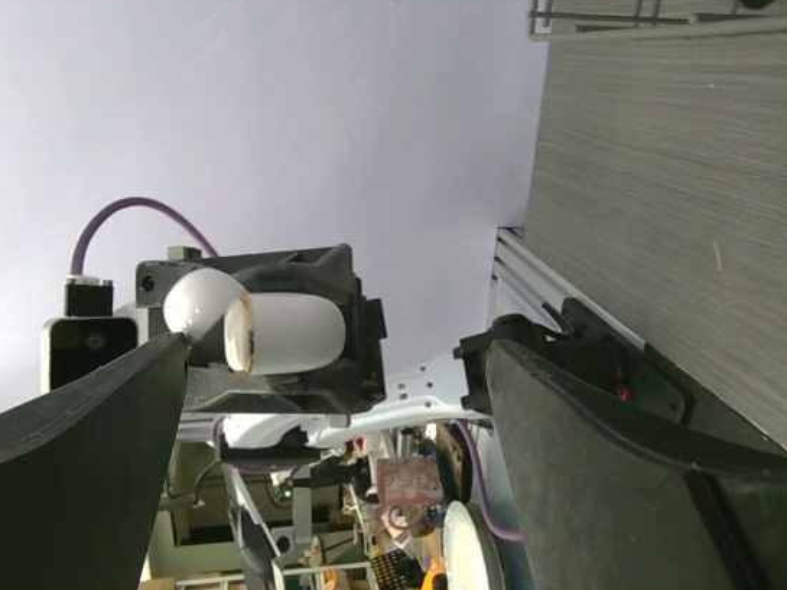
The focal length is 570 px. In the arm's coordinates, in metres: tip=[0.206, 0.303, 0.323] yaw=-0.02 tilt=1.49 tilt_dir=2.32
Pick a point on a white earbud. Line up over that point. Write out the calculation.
White earbud: at (201, 297)
Where the gripper would land: (335, 347)
Error right in the picture ~ -0.006 m
Error up in the picture ~ 0.013 m
Picture right, in the arm's axes = (cos(yaw), sin(yaw)) = (cos(-0.02), sin(-0.02)) = (1.000, -0.020)
Picture up, in the arm's axes = (-sin(yaw), cos(yaw)) = (0.020, 1.000)
Move = error right * picture right + error up * picture up = -0.006 * (1.000, -0.020) + 0.013 * (0.020, 1.000) = (-0.006, 0.013) m
Goal = tip + move = (0.206, 0.303) + (-0.006, 0.013) = (0.200, 0.316) m
Distance to move = sqrt((-0.006)**2 + 0.013**2) = 0.014 m
Lined up already (within 0.02 m)? 0.014 < 0.02, so yes
